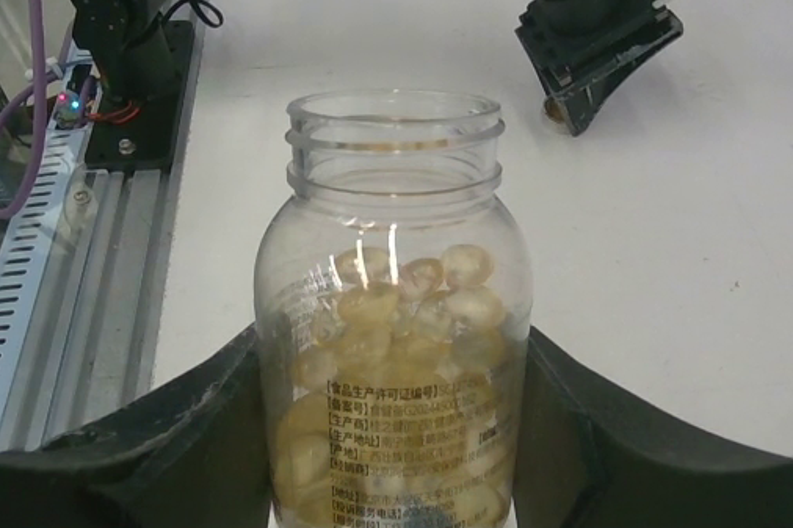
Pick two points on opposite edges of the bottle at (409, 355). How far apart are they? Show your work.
True size ≈ 4.7 cm
Opposite edges: (260, 355), (524, 355)
Apparent size = 524 − 260 = 264 px
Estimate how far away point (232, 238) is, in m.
0.453
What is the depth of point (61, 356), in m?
0.398
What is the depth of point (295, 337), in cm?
9.8
